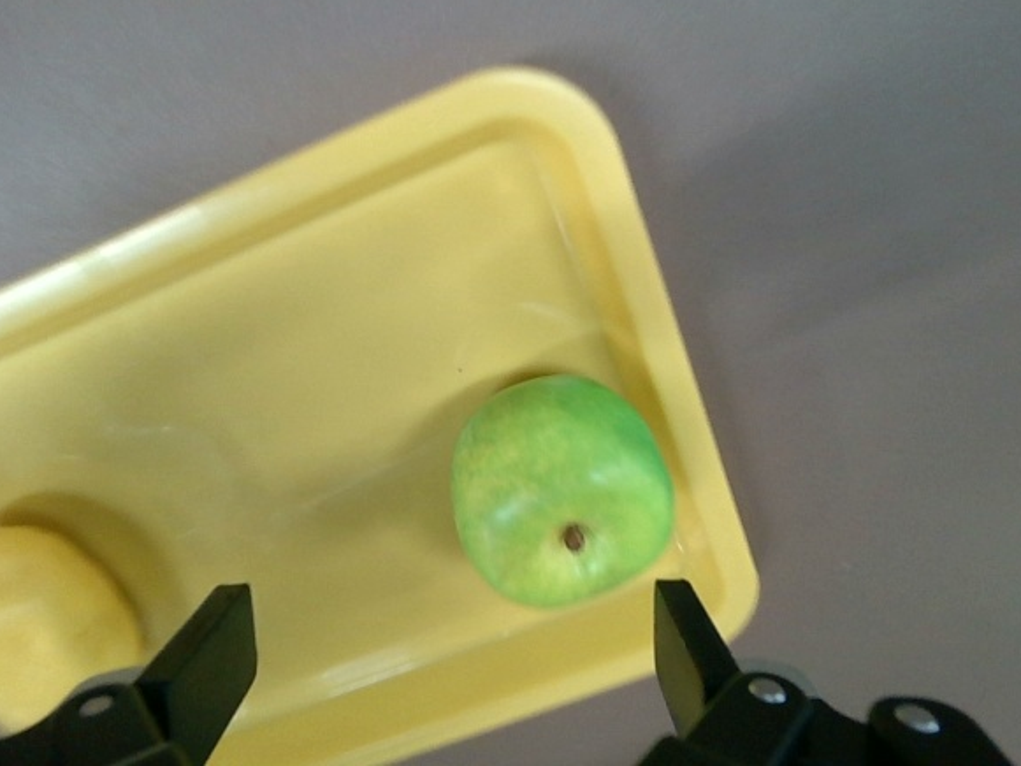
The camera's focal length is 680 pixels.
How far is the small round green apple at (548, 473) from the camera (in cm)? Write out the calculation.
Real size ≈ 8.1 cm
Opposite edges: (506, 388), (607, 591)
Size in the image = √((607 - 506)² + (591 - 388)²) = 227 px
Distance from the camera = focal length · real size / size in the image = 680 · 8.1 / 227 = 24.3 cm
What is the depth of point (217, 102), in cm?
23.0
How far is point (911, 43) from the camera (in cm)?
23.6
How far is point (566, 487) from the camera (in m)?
0.22
